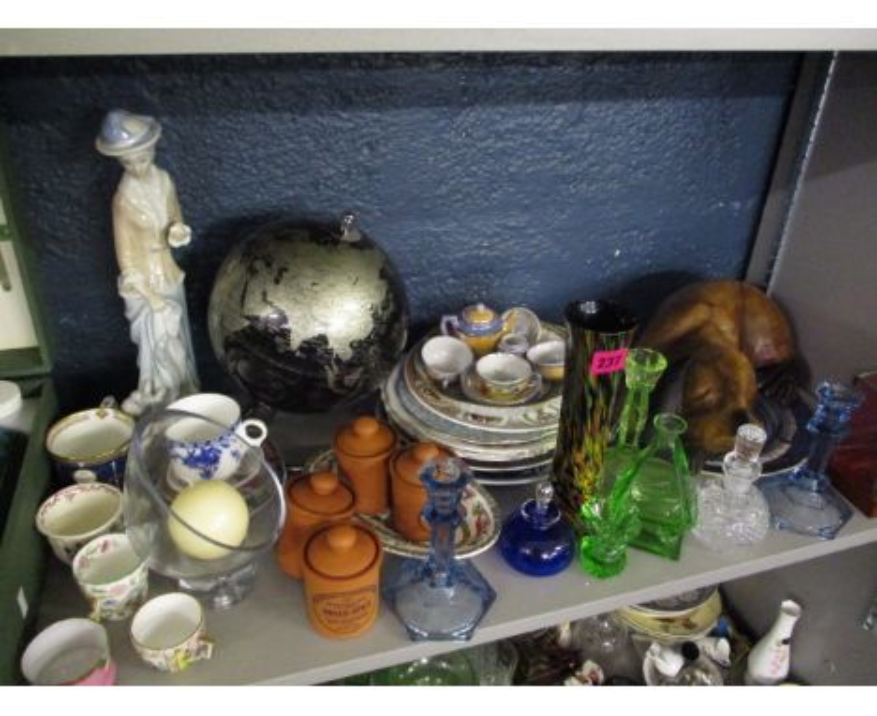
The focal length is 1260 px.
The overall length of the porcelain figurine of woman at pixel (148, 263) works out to 0.30 metres.
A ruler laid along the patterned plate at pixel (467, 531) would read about 0.22 metres.
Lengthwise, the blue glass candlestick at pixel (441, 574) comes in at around 0.19 metres.
